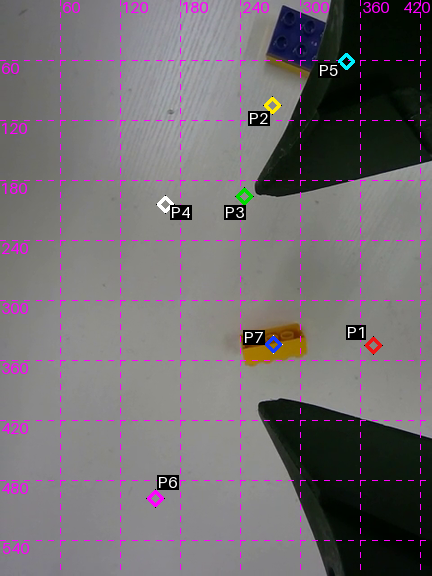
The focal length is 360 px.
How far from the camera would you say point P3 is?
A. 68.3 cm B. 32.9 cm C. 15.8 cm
B
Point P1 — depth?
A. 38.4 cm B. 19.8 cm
A
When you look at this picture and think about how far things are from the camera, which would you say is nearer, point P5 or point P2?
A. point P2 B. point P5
B
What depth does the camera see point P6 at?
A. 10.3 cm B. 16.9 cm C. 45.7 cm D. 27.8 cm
C
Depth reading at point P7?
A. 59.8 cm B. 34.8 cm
B
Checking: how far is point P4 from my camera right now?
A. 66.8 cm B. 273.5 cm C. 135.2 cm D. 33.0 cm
D
